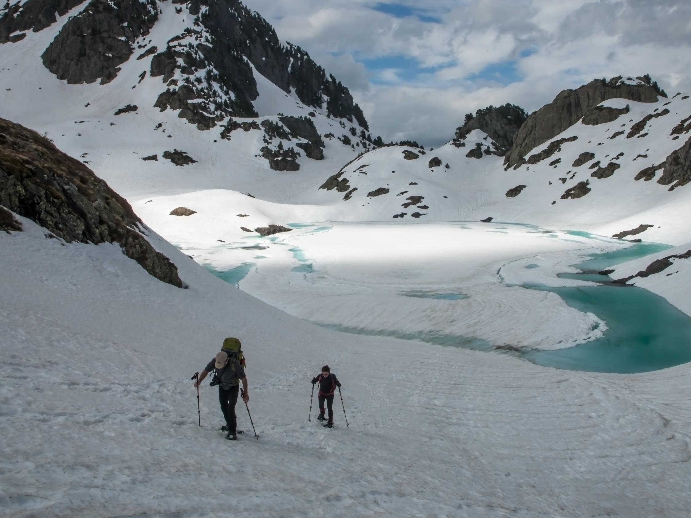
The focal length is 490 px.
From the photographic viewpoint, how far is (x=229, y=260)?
5129cm

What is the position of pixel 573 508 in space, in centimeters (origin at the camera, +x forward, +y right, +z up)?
(848, 412, -449)

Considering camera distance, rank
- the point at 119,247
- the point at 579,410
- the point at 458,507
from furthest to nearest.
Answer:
the point at 119,247 → the point at 579,410 → the point at 458,507

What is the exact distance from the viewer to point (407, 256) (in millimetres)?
48069

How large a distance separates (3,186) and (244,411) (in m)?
11.6

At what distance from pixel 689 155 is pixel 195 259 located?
7663cm

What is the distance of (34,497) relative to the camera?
17.9 feet

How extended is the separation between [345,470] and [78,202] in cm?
1578

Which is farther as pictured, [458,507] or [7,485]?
[458,507]

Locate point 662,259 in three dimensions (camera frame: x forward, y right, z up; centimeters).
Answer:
(3527, 2409, -3)

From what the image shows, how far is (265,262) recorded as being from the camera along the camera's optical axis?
4915cm

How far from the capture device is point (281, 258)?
50.7 meters

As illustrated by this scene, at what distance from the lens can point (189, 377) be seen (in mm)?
12107

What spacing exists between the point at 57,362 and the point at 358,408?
6.87 metres

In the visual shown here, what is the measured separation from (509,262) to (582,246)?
16.8m

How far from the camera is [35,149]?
67.2 ft

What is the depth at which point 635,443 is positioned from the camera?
38.7 feet

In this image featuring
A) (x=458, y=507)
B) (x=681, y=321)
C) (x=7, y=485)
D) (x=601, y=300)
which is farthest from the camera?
(x=601, y=300)

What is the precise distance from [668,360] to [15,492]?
23238 millimetres

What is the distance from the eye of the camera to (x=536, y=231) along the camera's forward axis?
73.1 metres

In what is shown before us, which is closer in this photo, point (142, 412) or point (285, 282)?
point (142, 412)

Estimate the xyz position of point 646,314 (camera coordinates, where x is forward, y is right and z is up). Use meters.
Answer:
(27.26, 17.63, -3.24)
